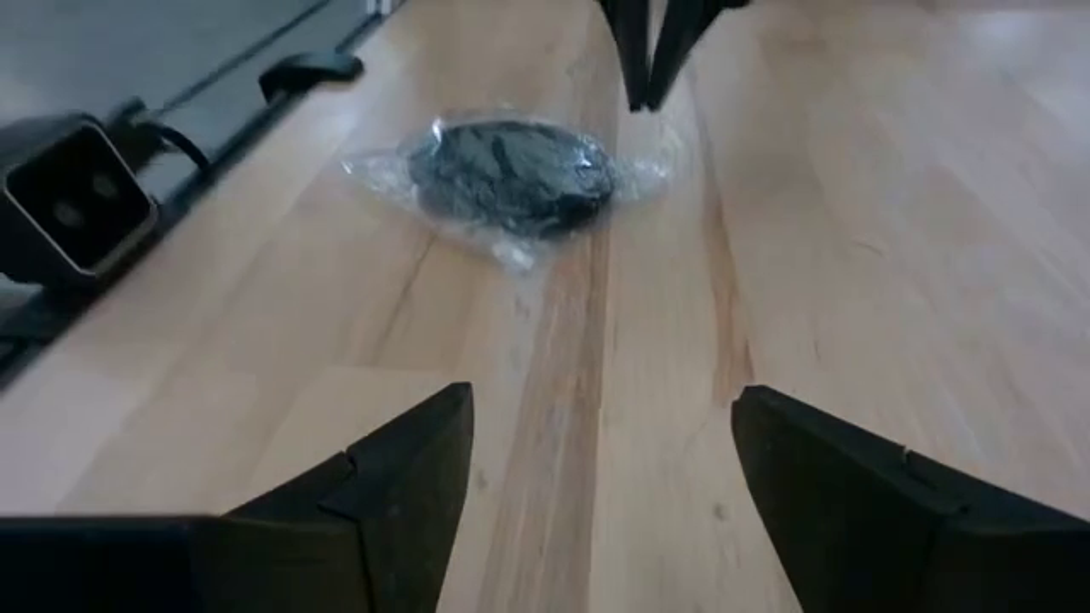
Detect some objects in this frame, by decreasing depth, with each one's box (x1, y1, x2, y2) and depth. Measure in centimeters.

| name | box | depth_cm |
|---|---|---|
| black plastic clamp | [259, 53, 364, 102] | 33.6 |
| black item in plastic bag | [409, 121, 615, 240] | 24.4 |
| black camera | [0, 114, 158, 288] | 18.7 |

